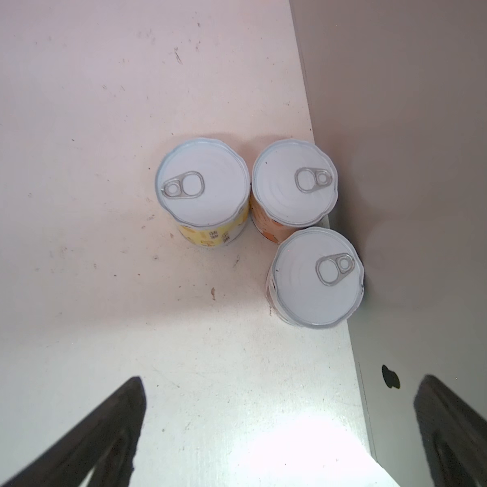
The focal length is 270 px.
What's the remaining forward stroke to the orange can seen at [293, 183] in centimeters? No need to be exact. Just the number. 16
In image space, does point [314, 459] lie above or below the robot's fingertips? Below.
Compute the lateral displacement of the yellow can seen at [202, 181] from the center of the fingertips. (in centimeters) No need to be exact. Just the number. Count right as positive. -6
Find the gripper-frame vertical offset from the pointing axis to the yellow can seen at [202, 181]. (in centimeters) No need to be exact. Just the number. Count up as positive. 3
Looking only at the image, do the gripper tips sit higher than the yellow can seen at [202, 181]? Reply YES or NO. NO.
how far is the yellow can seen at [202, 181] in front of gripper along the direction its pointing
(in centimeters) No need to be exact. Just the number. 15
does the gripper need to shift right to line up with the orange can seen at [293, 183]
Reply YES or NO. YES.
